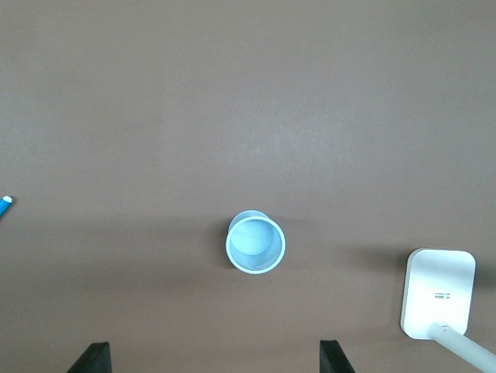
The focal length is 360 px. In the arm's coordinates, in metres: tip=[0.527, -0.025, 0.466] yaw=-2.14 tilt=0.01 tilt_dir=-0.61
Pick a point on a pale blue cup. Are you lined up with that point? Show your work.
Pale blue cup: at (228, 244)
Spot straight below the gripper: (229, 225)
Offset right in the image ~ -0.001 m
Offset up in the image ~ -0.022 m
Image right, in the arm's axes = (cos(yaw), sin(yaw)) = (cos(-2.14), sin(-2.14)) = (-0.539, -0.842)
Image up, in the arm's axes = (-sin(yaw), cos(yaw)) = (0.842, -0.539)
Move = offset right * image right + offset up * image up = -0.001 * (-0.539, -0.842) + (-0.022) * (0.842, -0.539) = (-0.018, 0.013) m
Goal = tip + move = (0.527, -0.025) + (-0.018, 0.013) = (0.509, -0.012) m
Distance to move = sqrt((-0.018)**2 + 0.013**2) = 0.022 m
Lined up (within 0.02 m)? 0.022 >= 0.02, so no
